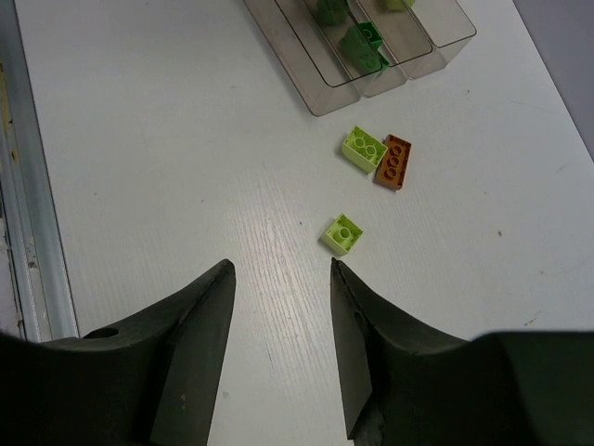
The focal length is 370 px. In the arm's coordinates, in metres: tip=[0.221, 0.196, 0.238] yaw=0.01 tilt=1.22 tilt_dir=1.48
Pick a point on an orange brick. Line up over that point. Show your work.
Orange brick: at (391, 174)
Going straight down, the gripper lands at: (231, 314)
Offset right in the image ≈ 0.179 m
Offset up in the image ≈ 0.167 m
Image right, in the arm's axes = (cos(yaw), sin(yaw)) = (cos(0.01), sin(0.01)) = (1.000, 0.010)
Image up, in the arm's axes = (-sin(yaw), cos(yaw)) = (-0.010, 1.000)
Move = offset right * image right + offset up * image up = 0.179 * (1.000, 0.010) + 0.167 * (-0.010, 1.000) = (0.177, 0.169) m
Target = tip + move = (0.221, 0.196) + (0.177, 0.169) = (0.398, 0.365) m
Distance to move = sqrt(0.177^2 + 0.169^2) = 0.245 m
Lined up to begin with (within 0.02 m)? 0.245 >= 0.02, so no
